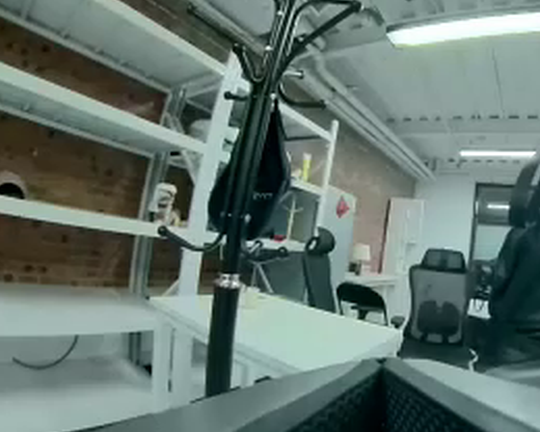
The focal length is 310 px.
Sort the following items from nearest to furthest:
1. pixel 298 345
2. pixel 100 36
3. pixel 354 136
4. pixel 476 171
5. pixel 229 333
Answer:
pixel 229 333 < pixel 298 345 < pixel 100 36 < pixel 354 136 < pixel 476 171

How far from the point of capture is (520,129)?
281.2cm

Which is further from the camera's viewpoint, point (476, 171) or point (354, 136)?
point (476, 171)

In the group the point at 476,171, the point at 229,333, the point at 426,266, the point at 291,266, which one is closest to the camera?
the point at 229,333

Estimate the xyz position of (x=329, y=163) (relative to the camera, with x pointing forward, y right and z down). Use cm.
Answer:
(229.3, 42.7, -39.6)

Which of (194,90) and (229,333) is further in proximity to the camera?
(194,90)

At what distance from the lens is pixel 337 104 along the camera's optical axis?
3025 mm

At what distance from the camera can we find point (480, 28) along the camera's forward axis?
1.376m

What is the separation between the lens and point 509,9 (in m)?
1.190

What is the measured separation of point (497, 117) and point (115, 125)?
12.448ft

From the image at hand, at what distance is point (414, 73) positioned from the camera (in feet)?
8.959

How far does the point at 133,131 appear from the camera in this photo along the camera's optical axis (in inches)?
55.53

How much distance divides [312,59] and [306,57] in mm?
59

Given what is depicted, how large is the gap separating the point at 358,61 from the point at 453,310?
2.487 meters

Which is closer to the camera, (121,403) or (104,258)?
(121,403)

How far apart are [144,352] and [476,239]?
470.6 cm

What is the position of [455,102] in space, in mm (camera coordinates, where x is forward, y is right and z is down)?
(3011, 2051, -1330)

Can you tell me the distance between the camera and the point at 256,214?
656 millimetres

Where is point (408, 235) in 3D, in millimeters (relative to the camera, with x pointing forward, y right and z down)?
(4576, 2133, 326)

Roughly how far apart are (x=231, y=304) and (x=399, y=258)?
14.351ft

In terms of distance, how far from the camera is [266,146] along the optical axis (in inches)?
25.96

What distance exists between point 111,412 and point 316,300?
1.267 metres

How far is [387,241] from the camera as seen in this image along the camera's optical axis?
4578 mm
